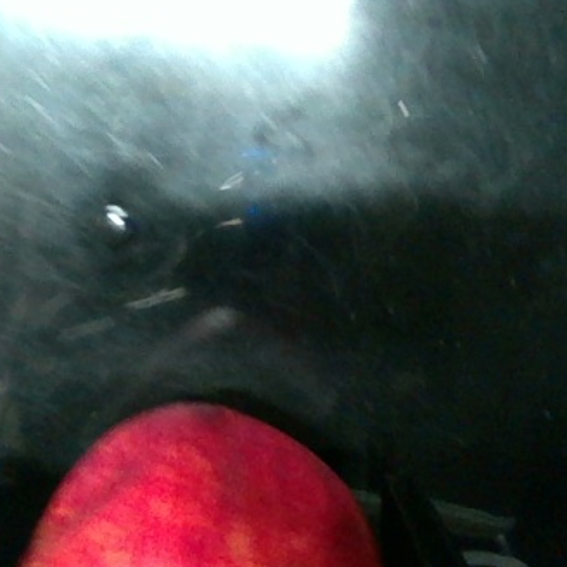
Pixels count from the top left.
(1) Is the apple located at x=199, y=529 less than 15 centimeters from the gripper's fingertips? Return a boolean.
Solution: True
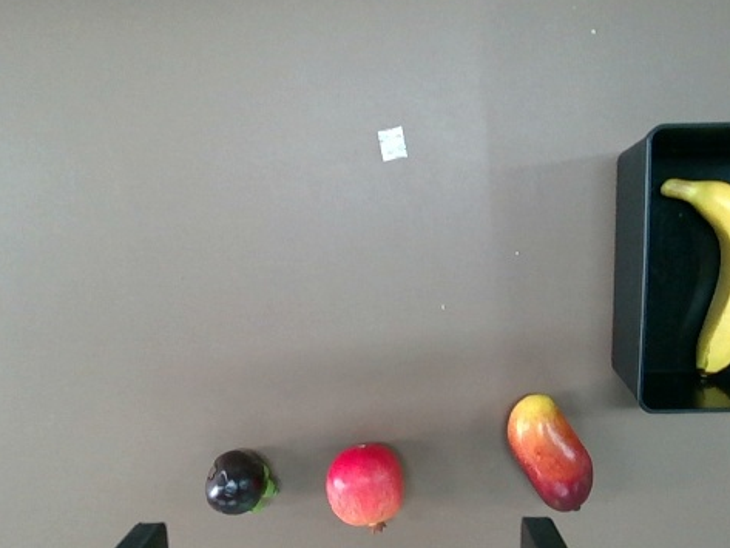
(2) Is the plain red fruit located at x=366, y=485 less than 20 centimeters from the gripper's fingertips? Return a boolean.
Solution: False
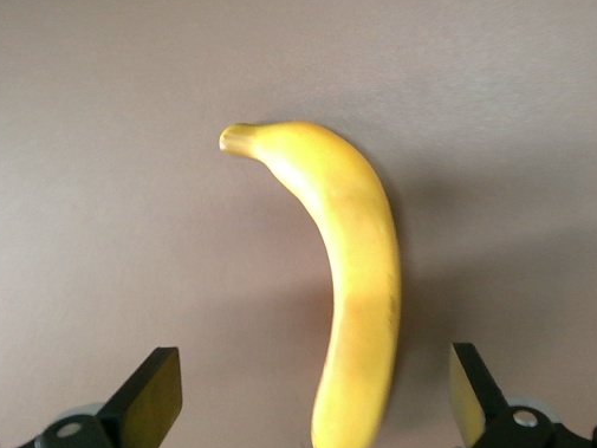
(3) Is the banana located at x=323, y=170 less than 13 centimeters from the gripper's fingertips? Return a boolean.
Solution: True
